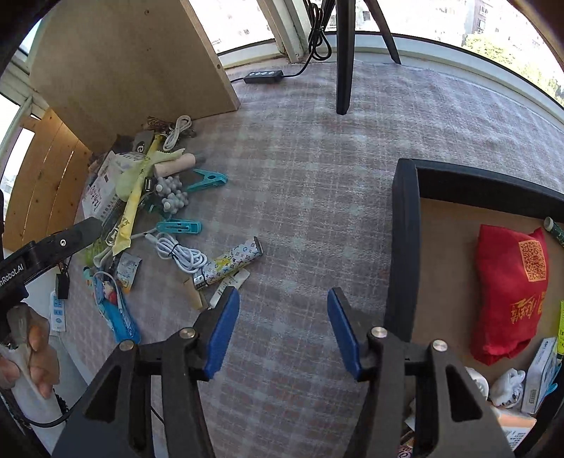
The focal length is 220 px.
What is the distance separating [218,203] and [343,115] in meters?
0.173

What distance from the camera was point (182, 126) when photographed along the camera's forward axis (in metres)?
0.272

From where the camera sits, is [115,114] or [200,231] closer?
[200,231]

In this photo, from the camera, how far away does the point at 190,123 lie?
28.6 cm

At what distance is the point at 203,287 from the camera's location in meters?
0.215

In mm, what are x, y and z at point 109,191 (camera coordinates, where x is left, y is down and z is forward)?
(275, -70, 259)

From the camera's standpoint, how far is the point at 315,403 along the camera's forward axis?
152 mm

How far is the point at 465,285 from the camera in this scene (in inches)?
5.31

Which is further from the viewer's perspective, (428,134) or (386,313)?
(428,134)

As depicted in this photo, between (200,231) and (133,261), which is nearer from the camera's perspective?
(200,231)

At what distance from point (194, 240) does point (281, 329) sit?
0.137 metres

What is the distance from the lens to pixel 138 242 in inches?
10.57

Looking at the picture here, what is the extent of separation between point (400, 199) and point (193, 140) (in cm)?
28.3

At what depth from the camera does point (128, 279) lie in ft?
0.797

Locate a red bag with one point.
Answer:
(508, 292)

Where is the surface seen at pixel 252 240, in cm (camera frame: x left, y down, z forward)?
(2.8, 0.5, 19.9)

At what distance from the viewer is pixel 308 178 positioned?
0.206 metres

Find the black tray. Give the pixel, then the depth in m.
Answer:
(405, 247), 0.121 m

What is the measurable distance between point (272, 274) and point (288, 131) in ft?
0.520
